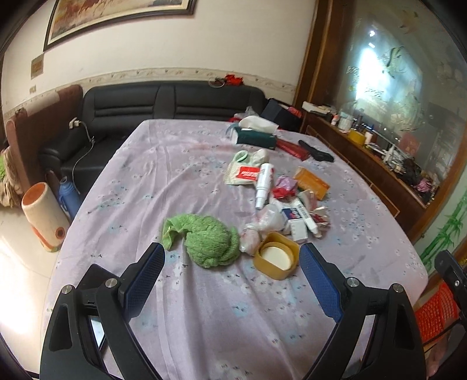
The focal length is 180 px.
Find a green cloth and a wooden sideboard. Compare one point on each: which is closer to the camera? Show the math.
Green cloth: at (211, 245), depth: about 23.0 cm
Wooden sideboard: at (383, 181), depth: about 62.6 cm
Compare the depths: 23.0 < 62.6
Closer to the camera: green cloth
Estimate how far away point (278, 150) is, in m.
0.638
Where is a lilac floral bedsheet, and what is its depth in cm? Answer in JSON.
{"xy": [232, 322], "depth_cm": 18.8}
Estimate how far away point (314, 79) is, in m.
1.129
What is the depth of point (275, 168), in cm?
52.7
